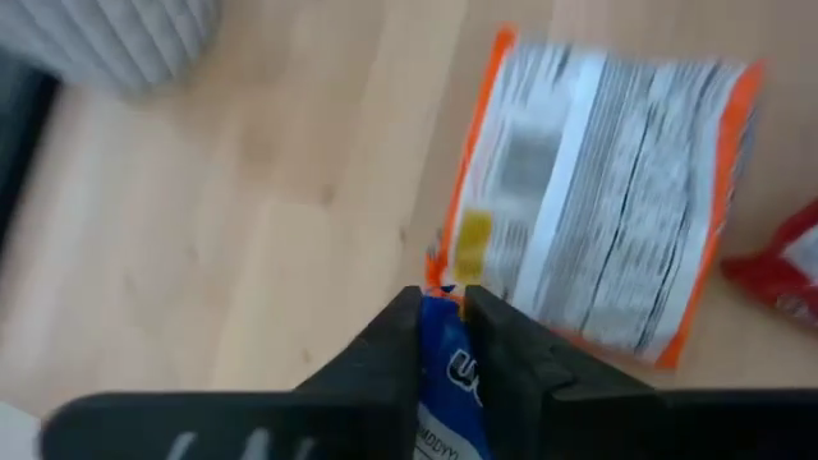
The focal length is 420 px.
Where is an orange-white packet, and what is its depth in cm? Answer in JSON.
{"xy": [609, 139], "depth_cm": 16.7}
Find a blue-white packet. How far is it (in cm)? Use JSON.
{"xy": [450, 440], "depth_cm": 8.7}
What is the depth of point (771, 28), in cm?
18.5
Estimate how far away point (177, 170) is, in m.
0.271
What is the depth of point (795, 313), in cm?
15.5
